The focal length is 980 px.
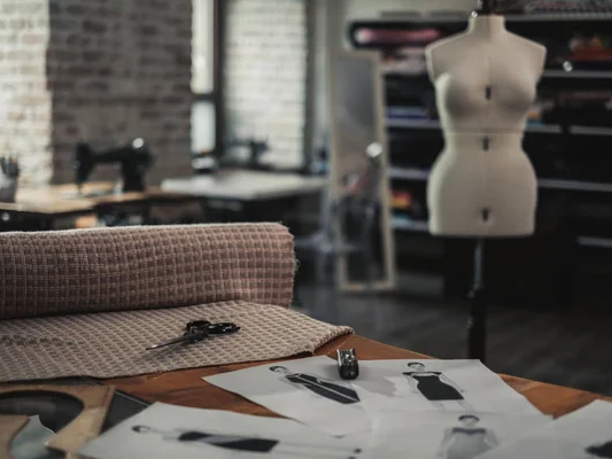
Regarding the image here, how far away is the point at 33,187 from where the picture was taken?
211 inches

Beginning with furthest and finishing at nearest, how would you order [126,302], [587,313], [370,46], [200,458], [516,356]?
[370,46] → [587,313] → [516,356] → [126,302] → [200,458]

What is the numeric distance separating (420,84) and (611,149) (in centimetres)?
142

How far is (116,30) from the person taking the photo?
5.64 meters

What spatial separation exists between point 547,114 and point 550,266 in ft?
3.78

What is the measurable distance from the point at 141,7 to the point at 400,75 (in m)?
2.06

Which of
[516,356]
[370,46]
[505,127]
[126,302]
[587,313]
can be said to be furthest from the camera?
[370,46]

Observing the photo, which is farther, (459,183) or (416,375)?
(459,183)

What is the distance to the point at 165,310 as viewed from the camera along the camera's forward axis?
1.82 meters

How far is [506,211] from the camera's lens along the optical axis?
140 inches

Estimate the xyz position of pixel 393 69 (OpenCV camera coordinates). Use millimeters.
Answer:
(618, -1135, 6946)

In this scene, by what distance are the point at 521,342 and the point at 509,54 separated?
2.11 metres

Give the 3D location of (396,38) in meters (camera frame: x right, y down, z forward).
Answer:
(0.65, -1.36, 6.98)

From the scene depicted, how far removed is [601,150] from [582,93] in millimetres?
404

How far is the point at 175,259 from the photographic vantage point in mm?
1843

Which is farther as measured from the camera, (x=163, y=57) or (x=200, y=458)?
(x=163, y=57)

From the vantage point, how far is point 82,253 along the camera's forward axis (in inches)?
69.7

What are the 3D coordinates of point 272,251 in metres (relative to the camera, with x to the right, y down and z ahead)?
(-0.07, 0.04, 1.93)

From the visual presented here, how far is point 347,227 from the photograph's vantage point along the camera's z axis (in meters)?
6.32

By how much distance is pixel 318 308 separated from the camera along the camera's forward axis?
5669mm

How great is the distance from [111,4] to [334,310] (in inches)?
85.4

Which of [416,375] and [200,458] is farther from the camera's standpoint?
[416,375]

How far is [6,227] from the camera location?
3912 mm
